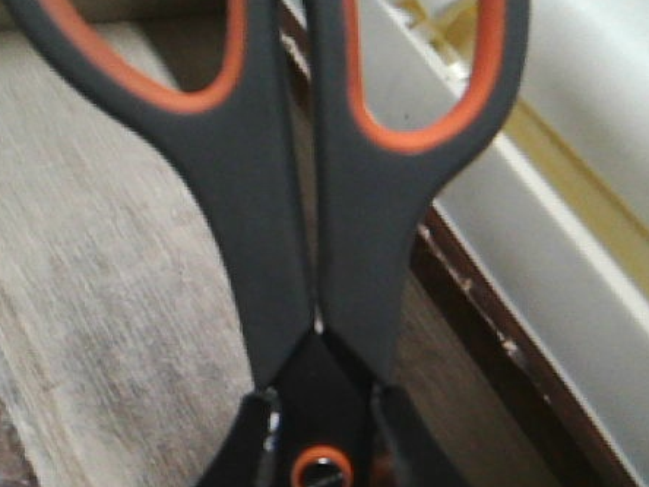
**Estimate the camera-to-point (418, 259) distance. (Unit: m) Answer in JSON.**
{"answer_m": 0.194}

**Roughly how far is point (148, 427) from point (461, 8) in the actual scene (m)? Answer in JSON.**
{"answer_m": 0.147}

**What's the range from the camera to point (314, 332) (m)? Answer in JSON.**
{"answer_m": 0.112}

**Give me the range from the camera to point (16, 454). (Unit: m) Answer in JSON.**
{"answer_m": 0.132}

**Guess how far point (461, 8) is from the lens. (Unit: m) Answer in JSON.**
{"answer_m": 0.184}

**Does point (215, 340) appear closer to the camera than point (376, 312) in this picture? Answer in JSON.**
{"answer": false}

